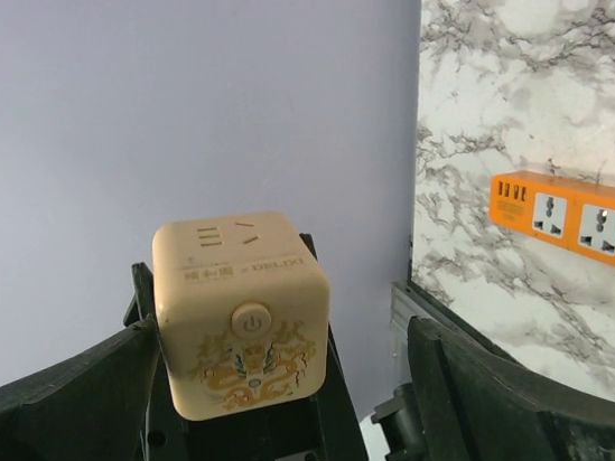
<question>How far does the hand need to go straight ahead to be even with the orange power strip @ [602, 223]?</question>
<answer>6.1 inches</answer>
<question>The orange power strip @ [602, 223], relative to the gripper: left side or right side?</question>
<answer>Right</answer>
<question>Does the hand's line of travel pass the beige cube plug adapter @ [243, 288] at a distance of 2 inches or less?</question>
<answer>Yes</answer>
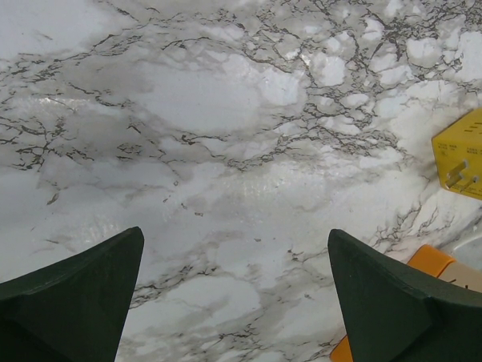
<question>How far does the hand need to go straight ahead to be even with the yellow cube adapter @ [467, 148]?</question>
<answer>4.5 inches</answer>
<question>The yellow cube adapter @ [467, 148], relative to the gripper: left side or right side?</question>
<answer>Right</answer>
